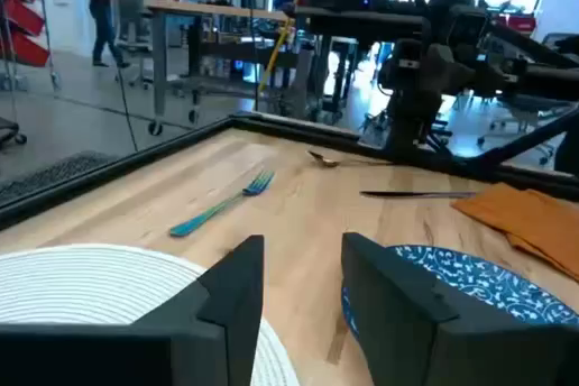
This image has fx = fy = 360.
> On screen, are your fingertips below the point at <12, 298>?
no
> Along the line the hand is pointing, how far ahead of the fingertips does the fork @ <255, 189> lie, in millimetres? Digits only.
397
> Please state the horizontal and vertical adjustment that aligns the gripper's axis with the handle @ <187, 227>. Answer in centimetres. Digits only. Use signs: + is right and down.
(-10.8, 12.9)
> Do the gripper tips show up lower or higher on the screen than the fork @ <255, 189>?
lower
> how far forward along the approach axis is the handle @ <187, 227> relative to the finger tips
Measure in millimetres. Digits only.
279
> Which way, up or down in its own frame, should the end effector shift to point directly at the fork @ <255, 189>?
down
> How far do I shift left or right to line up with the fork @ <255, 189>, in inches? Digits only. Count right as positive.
-1.4
